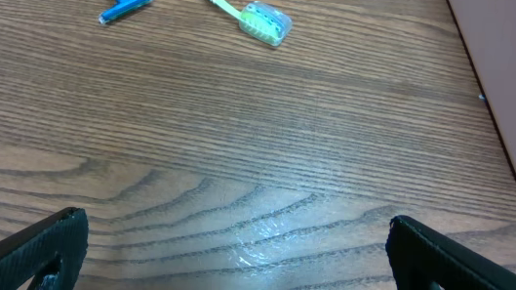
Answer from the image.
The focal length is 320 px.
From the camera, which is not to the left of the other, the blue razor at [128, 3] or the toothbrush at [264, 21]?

the toothbrush

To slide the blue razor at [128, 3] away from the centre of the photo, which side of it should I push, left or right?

right

